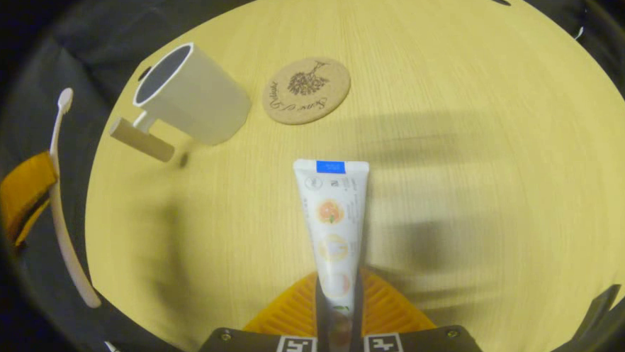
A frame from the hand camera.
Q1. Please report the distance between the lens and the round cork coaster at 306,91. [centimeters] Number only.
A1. 21.2

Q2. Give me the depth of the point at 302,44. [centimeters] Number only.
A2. 25.0

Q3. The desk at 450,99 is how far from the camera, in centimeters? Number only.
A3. 16.6

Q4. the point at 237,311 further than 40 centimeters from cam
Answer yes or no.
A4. No.

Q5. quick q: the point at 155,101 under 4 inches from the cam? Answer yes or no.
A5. No.

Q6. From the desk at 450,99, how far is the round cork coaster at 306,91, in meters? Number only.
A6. 0.137

